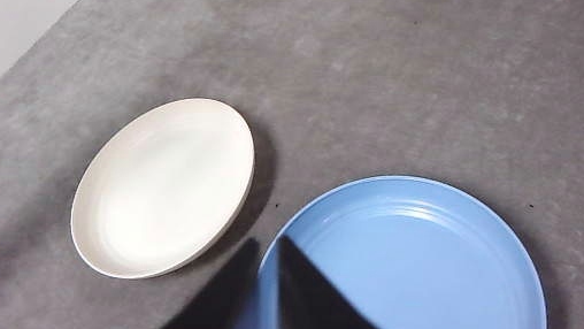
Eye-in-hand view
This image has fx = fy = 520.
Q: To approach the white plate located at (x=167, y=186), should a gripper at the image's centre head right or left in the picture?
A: left
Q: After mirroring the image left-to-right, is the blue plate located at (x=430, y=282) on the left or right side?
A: left
